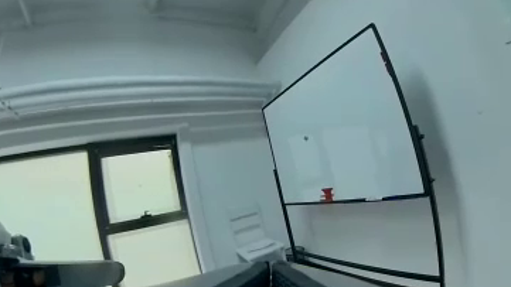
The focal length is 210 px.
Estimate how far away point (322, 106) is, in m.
1.377
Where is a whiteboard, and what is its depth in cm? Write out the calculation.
Location: (337, 127)
Edge pixels: (323, 62), (356, 202)
Size in the image = √((356 - 323)² + (202 - 62)²) = 144 px
Physical size ≈ 90.5 cm
Depth = focal length · physical size / size in the image = 210 · 90.5 / 144 = 132.0 cm
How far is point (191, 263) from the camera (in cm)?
215.4
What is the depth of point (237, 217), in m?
2.250
